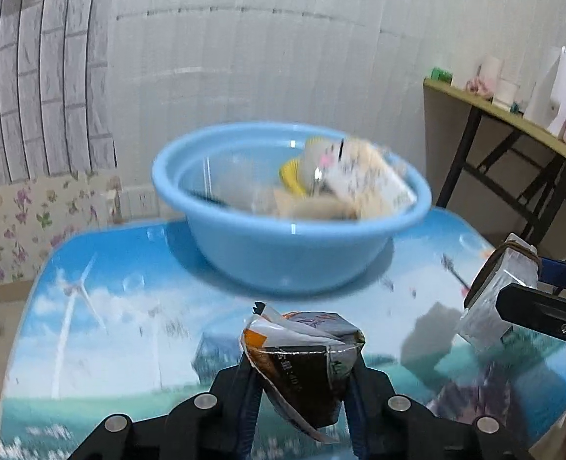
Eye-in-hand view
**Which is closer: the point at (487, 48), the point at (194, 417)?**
the point at (194, 417)

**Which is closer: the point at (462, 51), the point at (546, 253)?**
the point at (462, 51)

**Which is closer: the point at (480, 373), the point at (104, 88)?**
the point at (480, 373)

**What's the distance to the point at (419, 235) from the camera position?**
37.1 cm

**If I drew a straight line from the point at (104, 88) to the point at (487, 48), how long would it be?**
119.4 cm

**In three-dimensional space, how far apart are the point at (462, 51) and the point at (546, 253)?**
134.8 cm

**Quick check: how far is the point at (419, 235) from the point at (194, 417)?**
36.9 cm

